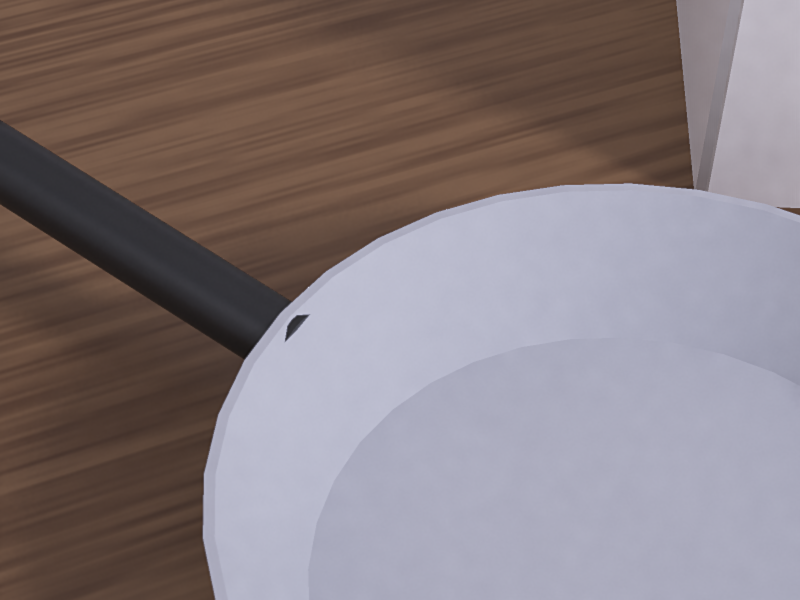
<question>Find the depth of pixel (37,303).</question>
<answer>59.8cm</answer>
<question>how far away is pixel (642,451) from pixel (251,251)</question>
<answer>14.9cm</answer>
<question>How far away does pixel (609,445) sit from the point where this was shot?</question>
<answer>55.7cm</answer>
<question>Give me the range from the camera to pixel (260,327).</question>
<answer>53.4cm</answer>
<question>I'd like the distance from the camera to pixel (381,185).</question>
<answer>64.0cm</answer>
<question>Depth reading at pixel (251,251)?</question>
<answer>61.7cm</answer>
